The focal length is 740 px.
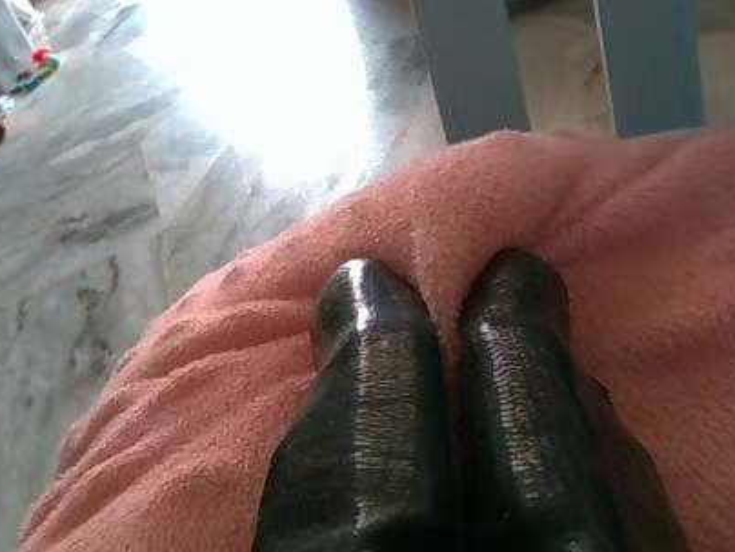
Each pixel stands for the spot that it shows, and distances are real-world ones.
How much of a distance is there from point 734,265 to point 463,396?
55 millimetres

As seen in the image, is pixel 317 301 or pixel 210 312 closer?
pixel 317 301

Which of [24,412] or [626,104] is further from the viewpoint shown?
[24,412]

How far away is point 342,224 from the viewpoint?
120 mm

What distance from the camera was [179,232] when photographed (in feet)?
3.570

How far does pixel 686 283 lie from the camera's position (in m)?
0.105

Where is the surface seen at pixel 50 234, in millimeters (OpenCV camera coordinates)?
(-512, -67, 1205)

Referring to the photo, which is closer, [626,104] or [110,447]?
[110,447]

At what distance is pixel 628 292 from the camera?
10.6 centimetres

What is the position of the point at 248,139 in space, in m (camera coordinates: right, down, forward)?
(-0.196, -0.224, 1.225)

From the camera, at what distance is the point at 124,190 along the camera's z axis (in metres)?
1.232

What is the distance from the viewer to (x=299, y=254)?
0.127m

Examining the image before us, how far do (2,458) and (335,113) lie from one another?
0.684 m

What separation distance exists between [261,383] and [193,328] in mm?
26

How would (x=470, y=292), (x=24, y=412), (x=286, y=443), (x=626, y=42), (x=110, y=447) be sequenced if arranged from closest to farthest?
(x=286, y=443) → (x=470, y=292) → (x=110, y=447) → (x=626, y=42) → (x=24, y=412)

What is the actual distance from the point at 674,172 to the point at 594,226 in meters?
0.021

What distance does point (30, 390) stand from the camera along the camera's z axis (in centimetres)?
95.1

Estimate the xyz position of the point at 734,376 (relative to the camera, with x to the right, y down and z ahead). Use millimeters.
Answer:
(46, 13, 91)

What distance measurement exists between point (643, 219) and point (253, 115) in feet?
3.999

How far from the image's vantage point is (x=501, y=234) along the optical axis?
0.101 meters

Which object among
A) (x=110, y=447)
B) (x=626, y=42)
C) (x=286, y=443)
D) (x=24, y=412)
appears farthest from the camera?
(x=24, y=412)

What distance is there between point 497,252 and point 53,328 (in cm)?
102.8

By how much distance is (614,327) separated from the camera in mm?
104
